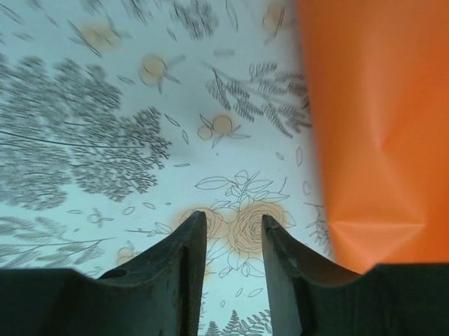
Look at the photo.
Q1. Operator check: the fern-print cloth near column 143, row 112 left or right of TCP?
A1. Left

Q2. how much further does the gripper need to advance to be level with the fern-print cloth
Give it in centimetres.
A2. 4.8 centimeters

